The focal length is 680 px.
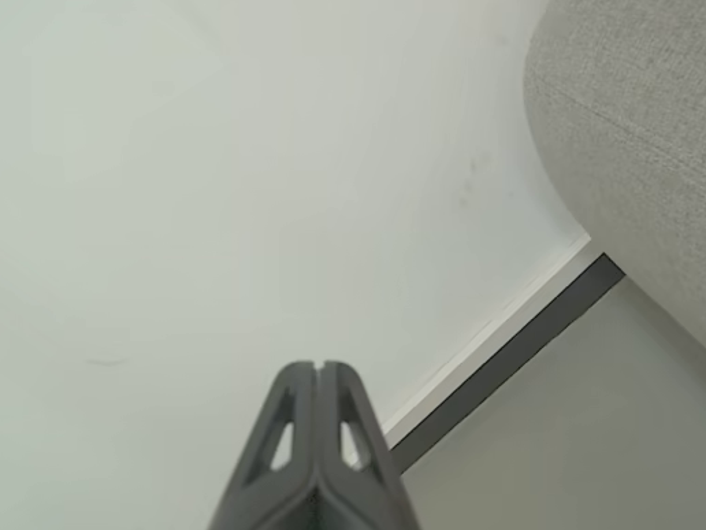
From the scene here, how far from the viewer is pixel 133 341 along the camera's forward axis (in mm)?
646

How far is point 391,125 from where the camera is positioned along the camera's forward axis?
59.4 centimetres

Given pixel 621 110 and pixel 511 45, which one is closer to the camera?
pixel 621 110

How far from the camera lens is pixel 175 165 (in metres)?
0.576

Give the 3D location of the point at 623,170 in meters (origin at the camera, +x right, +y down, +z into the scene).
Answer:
(0.128, -0.044, 0.328)

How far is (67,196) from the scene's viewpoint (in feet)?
1.877

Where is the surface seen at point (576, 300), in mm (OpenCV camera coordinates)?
(233, 38, 707)

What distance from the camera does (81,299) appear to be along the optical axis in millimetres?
616

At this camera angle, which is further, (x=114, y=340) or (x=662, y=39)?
(x=114, y=340)

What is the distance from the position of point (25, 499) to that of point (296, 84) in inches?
21.46

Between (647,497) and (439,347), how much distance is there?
25.0 centimetres

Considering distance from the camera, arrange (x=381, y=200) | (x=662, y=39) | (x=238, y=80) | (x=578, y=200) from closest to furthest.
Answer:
(x=662, y=39)
(x=578, y=200)
(x=238, y=80)
(x=381, y=200)

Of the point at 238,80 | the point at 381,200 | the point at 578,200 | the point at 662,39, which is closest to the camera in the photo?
the point at 662,39

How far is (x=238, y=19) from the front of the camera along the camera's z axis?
21.03 inches

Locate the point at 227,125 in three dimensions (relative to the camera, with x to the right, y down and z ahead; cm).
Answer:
(-10.6, -11.6, 56.9)

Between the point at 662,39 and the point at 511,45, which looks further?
the point at 511,45

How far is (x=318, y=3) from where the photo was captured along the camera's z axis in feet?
1.768

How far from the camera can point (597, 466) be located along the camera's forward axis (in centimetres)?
60.8

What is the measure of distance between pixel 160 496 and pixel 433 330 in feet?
1.213

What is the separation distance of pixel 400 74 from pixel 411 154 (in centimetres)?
6.9

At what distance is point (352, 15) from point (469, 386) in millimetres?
404

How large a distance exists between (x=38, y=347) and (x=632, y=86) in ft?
1.833

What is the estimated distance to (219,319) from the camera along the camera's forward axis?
25.63 inches
